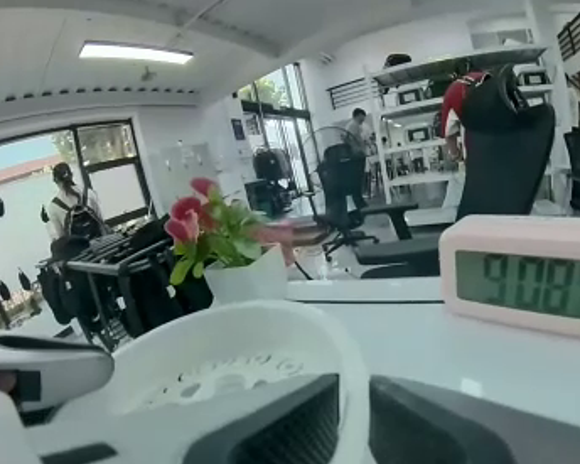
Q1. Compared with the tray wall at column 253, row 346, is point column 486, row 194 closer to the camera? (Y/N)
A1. N

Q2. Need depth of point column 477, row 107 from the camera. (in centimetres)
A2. Looks like 62.6cm.

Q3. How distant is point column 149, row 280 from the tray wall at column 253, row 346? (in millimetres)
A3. It comes to 515mm.

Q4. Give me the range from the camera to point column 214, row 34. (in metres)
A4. It's roughly 2.547m from the lens.

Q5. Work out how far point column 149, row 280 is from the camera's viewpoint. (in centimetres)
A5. Maybe 58.5cm.

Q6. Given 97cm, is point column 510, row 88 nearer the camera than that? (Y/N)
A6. Y

